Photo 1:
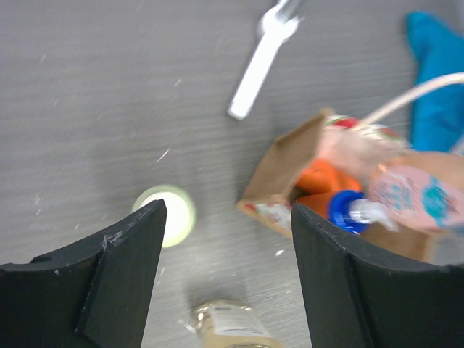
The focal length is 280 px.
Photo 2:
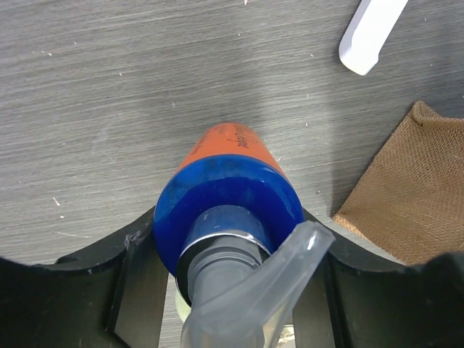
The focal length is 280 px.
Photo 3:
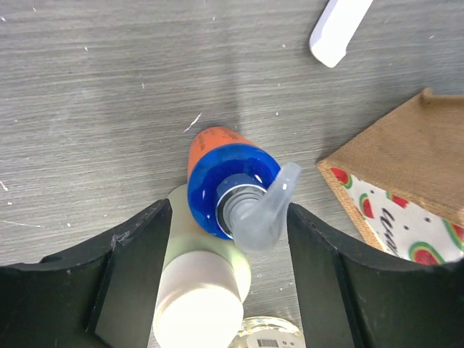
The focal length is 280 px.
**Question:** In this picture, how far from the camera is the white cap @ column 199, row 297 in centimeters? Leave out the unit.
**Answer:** 14.0

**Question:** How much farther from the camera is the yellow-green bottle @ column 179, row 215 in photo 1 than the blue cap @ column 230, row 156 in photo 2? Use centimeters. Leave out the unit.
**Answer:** 17.4

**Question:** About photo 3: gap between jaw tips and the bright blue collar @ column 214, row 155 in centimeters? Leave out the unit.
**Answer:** 2.8

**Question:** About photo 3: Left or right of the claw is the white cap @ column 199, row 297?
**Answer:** left

